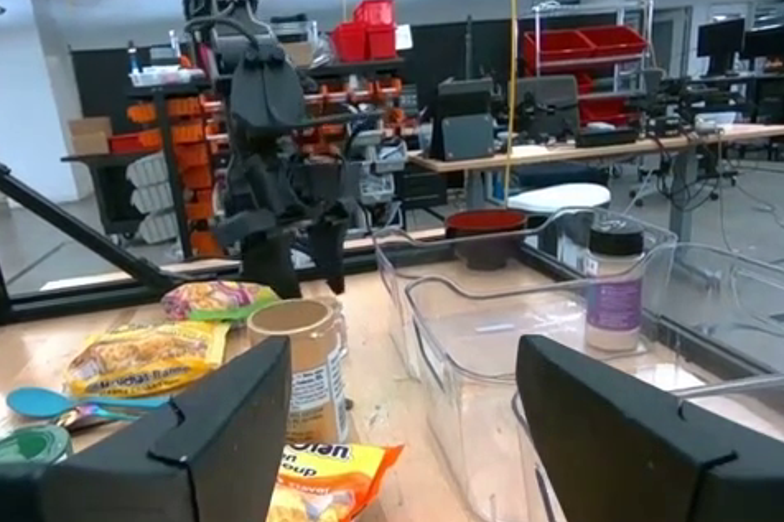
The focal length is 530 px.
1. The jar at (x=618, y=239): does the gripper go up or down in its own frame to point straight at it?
down
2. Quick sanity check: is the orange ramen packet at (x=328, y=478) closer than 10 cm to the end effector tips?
no
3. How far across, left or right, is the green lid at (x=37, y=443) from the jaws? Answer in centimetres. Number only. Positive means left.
+15.8
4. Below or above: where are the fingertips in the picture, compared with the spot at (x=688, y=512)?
above
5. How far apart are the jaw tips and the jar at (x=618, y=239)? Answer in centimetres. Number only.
41.1
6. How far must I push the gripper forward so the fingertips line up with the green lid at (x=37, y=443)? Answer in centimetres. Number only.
10.5
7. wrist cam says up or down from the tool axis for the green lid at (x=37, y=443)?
down
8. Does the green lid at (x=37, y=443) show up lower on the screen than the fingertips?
yes
